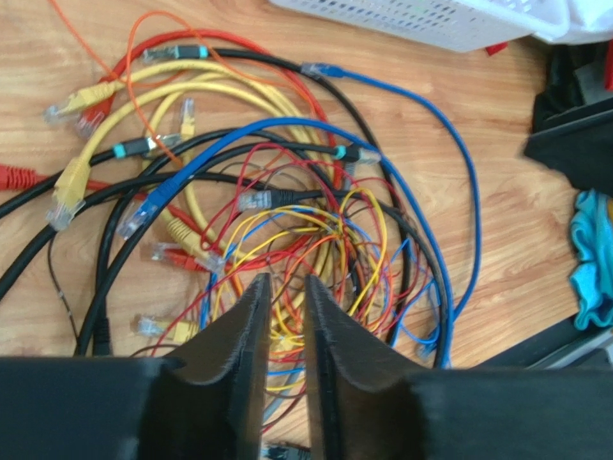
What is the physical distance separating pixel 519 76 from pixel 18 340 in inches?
25.16

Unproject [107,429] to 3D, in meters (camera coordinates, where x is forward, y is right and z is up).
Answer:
(0.029, -0.014, -0.014)

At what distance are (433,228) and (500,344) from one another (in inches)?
5.71

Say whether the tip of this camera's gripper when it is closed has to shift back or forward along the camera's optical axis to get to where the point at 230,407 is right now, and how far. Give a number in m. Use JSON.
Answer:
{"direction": "back", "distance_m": 0.100}

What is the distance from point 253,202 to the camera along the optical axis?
0.29 m

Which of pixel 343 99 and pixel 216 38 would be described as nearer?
pixel 216 38

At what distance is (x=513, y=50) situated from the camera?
58.8cm

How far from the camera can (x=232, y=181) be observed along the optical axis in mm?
288

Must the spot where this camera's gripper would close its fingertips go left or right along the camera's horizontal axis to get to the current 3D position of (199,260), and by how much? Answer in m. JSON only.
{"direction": "left", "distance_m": 0.060}

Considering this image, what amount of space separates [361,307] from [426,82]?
0.27 m

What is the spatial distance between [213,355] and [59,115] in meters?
0.20

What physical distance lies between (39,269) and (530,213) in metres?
0.52

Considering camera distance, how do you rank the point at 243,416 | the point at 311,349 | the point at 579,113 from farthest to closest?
the point at 579,113 → the point at 311,349 → the point at 243,416

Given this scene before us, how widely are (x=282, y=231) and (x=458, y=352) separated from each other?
0.22 metres

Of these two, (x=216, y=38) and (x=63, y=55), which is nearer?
(x=63, y=55)

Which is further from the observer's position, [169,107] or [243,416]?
[169,107]

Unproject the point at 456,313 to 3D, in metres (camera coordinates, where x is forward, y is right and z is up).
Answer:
(0.398, 0.141, -0.079)

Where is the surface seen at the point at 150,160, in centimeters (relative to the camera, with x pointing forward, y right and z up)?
(26.9, -10.3, 4.6)

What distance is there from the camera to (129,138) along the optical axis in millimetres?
267

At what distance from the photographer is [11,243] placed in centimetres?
22.1

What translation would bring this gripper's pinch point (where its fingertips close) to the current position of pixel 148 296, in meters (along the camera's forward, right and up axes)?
(0.106, -0.092, -0.021)

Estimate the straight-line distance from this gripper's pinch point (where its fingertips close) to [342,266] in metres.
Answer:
0.18

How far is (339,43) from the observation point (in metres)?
0.40

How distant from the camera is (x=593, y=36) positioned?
0.52 meters

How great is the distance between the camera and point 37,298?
222 mm

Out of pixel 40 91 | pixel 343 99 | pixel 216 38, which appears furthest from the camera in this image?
pixel 343 99

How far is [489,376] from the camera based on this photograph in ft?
0.11
